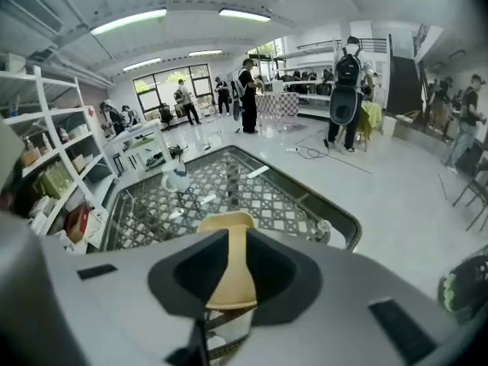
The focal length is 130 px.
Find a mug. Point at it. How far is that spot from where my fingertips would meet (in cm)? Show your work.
Where the fingertips would meet: at (225, 224), depth ≈ 10.7 cm
Mug: at (175, 171), depth ≈ 36.3 cm
Ahead = object depth - fingertip depth = 36.3 - 10.7 = 25.6 cm
Right of the fingertips ≈ -16.7 cm
Down from the fingertips ≈ -3.1 cm
Straight-line distance = √(ahead² + right² + down²) = √(25.6² + (-16.7)² + (-3.1)²) = 30.7 cm
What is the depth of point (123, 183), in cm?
186.4
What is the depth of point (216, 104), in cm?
576.5
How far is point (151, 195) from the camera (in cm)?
43.4
